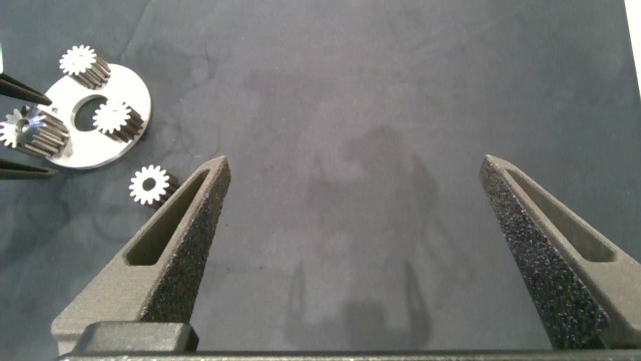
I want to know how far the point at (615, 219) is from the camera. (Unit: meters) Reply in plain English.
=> Relative to the camera, the point at (615, 219) sits at a depth of 0.316m.
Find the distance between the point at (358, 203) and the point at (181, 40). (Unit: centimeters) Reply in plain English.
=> The Euclidean distance from the point at (358, 203) to the point at (181, 40) measures 31.2cm.
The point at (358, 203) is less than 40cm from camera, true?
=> yes
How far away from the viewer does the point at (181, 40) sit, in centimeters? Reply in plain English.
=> The point at (181, 40) has a depth from the camera of 42.0cm.
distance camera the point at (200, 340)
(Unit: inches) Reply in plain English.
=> The depth of the point at (200, 340) is 12.0in.
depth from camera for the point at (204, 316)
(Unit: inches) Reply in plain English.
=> The point at (204, 316) has a depth from the camera of 12.3in.
